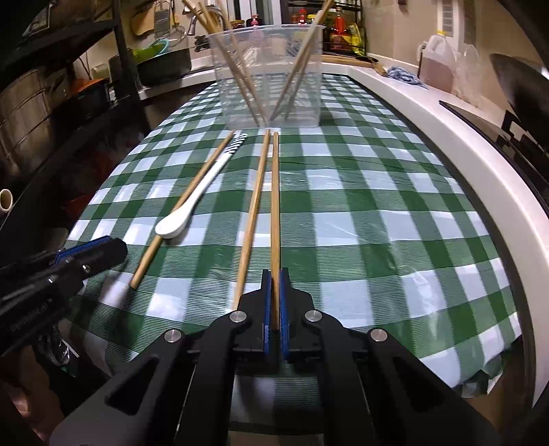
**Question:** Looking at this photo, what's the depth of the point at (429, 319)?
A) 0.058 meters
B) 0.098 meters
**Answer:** B

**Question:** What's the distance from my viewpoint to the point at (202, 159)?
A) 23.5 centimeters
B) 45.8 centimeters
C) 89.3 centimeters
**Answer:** A

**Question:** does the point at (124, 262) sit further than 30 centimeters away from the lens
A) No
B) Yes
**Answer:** A

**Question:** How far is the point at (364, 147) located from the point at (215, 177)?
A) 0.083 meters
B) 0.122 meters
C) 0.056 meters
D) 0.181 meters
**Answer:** D

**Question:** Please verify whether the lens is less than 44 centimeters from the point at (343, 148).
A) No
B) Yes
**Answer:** B

